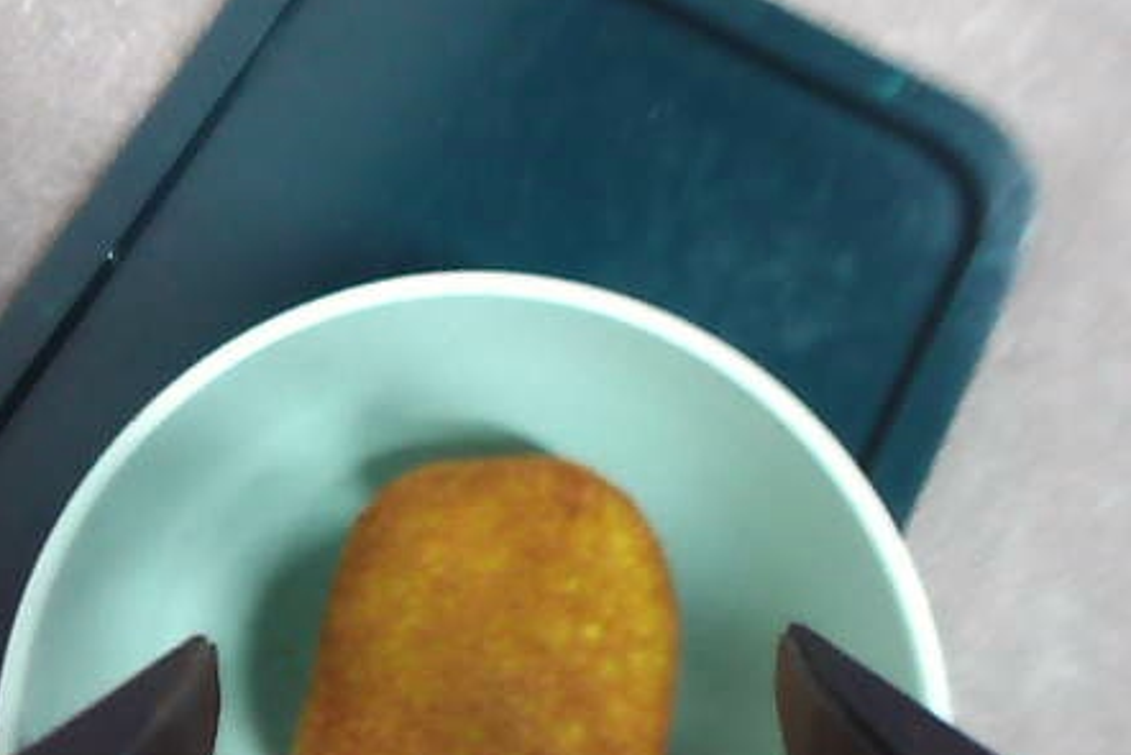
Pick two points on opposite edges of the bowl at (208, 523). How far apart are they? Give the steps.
Real span: about 12.2 cm
Opposite edges: (11, 634), (932, 634)
Span in pixels = 932 - 11 = 921 px
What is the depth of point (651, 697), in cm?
17.3
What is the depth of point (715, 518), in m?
0.187
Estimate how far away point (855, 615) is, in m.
0.168
